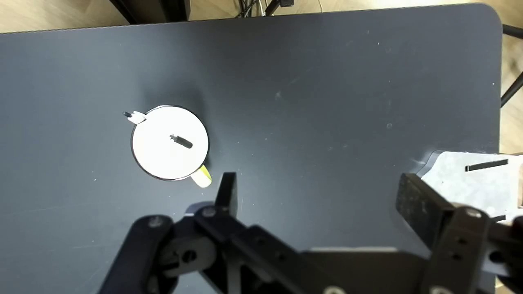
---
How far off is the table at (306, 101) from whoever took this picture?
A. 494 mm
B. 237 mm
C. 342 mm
A.
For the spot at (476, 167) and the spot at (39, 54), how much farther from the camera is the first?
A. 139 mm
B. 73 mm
A.
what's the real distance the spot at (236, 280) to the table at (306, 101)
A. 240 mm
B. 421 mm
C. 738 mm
B.
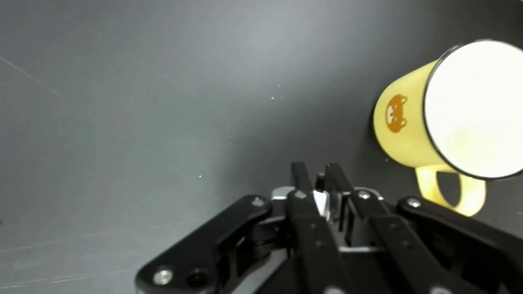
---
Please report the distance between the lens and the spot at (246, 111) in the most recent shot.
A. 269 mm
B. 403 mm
A.
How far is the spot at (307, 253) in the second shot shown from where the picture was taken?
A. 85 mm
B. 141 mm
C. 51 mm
A.
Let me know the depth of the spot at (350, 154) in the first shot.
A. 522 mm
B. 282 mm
A.
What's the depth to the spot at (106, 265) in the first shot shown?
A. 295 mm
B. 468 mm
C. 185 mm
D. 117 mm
B.
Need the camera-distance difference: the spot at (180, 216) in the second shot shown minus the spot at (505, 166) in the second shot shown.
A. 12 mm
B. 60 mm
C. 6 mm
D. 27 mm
B.
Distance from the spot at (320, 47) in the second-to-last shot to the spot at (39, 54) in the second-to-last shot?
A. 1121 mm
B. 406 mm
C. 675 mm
B.
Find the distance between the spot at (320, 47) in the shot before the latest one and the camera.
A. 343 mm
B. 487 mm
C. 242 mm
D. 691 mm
B.
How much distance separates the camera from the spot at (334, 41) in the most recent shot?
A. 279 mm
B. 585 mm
A.
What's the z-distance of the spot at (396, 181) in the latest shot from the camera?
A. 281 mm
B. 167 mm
A.
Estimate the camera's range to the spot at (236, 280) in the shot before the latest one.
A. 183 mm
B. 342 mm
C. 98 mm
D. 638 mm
C.
